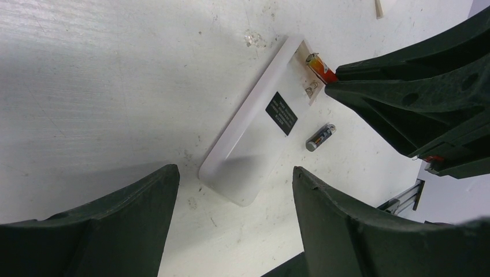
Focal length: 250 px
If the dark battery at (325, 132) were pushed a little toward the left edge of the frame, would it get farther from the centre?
no
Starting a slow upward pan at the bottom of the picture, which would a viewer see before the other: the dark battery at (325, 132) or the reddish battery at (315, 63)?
the dark battery
